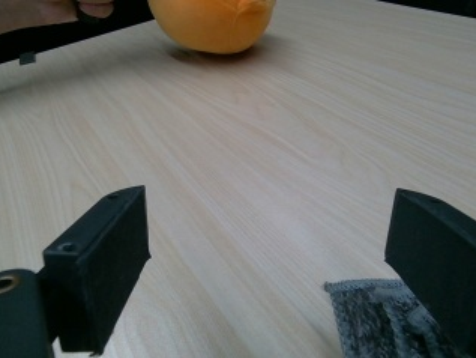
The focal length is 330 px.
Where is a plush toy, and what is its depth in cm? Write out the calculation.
Location: (213, 23)
Opposite edges: (161, 27), (266, 27)
Apparent span = 266 − 161 = 105 px
True span ≈ 12.7 cm
Distance from the camera = focal length × true span / apparent span = 330 × 12.7 / 105 = 39.9 cm
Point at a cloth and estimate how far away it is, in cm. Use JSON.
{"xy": [374, 316], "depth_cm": 13.6}
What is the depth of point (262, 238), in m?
0.20
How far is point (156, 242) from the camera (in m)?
0.20
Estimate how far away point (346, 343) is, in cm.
14.0
